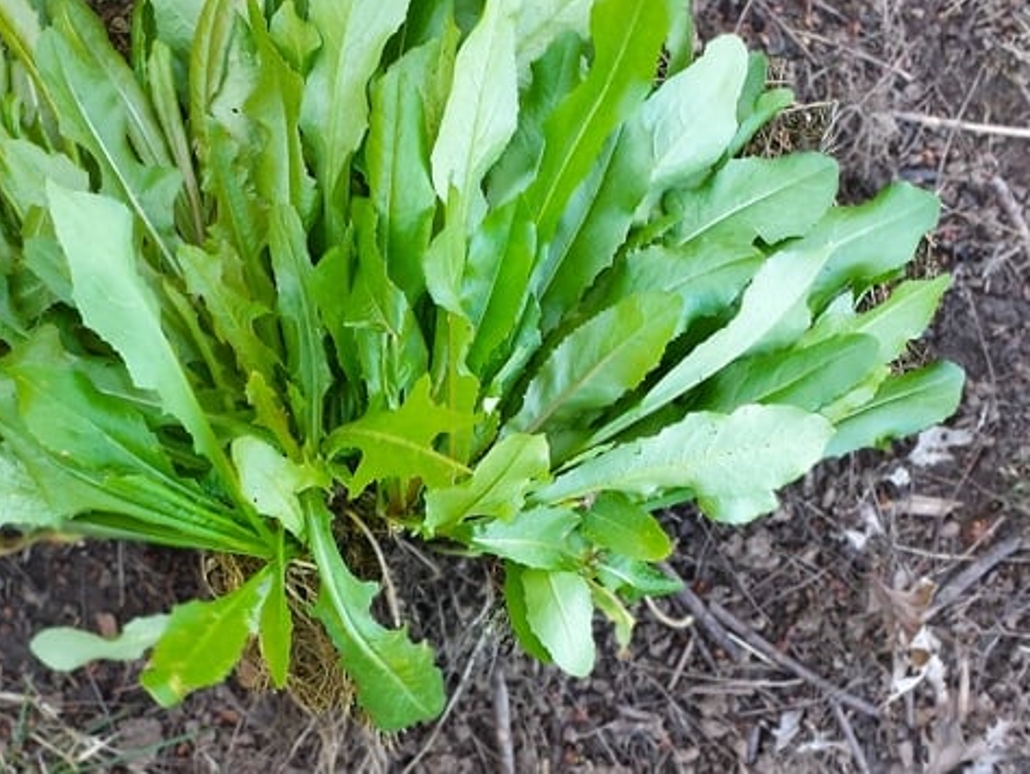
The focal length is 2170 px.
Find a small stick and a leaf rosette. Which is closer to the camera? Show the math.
Small stick: at (794, 664), depth ≈ 88.9 cm
Leaf rosette: at (374, 277), depth ≈ 73.9 cm
Comparison: 73.9 < 88.9
Closer to the camera: leaf rosette
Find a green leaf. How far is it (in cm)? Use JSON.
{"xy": [611, 75], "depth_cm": 72.5}
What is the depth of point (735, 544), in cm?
88.3
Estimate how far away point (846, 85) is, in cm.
91.0
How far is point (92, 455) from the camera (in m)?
0.737
